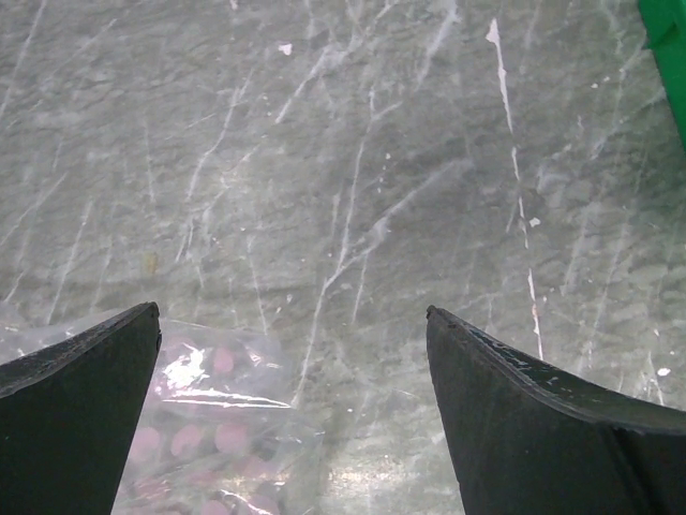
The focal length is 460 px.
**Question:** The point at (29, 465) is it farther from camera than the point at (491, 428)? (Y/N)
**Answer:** N

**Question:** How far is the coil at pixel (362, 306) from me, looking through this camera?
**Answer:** I can't find the coil in this picture.

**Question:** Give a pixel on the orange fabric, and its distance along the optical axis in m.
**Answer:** No orange fabric in view, so I can't say.

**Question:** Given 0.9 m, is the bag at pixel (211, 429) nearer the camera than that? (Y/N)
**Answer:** Y

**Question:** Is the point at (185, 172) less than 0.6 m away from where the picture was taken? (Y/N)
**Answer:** Y

